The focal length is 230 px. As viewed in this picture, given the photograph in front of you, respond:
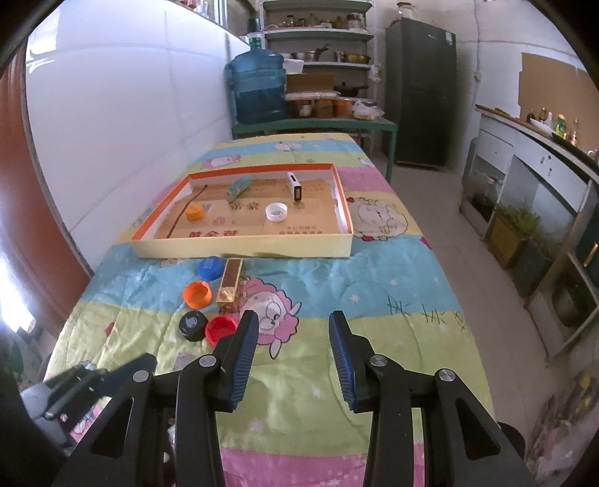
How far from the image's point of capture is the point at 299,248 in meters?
0.260

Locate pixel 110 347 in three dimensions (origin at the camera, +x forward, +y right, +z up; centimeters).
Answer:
(17.8, -20.2, -10.0)

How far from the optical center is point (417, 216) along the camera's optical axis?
127.5 cm

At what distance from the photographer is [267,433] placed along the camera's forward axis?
132 mm

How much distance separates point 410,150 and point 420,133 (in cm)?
19.6

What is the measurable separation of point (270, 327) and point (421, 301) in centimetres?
15.5

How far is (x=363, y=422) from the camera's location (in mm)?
134

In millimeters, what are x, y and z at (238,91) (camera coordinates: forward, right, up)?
(897, -278, 802)

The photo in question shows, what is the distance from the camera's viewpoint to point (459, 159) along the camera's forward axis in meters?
1.670

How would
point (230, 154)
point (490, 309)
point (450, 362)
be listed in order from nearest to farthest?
1. point (450, 362)
2. point (230, 154)
3. point (490, 309)

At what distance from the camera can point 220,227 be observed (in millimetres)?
320

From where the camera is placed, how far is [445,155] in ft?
5.830

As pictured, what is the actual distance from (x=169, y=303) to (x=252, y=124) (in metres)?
1.016

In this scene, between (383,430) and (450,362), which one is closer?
(383,430)

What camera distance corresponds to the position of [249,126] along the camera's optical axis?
0.974 meters

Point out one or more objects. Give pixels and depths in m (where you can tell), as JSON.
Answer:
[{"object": "blue water jug", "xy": [258, 87]}, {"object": "white box", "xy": [294, 185], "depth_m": 0.348}, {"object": "dark fridge", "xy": [420, 89], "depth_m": 1.380}, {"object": "shallow orange-rimmed cardboard tray", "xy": [243, 248], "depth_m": 0.263}, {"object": "orange cap", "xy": [195, 212], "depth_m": 0.331}, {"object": "counter", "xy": [542, 165]}]

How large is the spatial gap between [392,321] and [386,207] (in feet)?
0.695

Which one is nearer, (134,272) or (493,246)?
(134,272)
